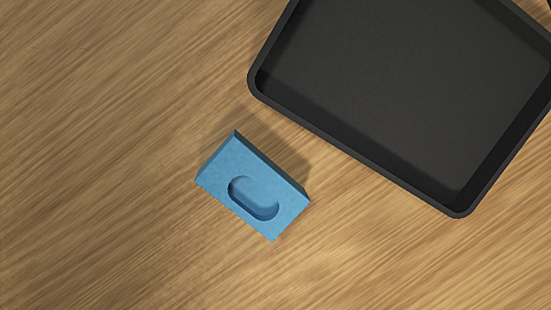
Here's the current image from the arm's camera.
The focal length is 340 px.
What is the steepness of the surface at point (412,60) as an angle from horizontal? around 0°
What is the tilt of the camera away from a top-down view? around 15°
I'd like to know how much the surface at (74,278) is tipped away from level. around 0°
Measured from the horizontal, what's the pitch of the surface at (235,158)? around 0°
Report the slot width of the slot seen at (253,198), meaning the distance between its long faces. around 2.1 centimeters
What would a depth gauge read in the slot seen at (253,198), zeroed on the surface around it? around 1.0 centimeters
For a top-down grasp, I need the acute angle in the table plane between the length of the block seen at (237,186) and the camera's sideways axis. around 42°
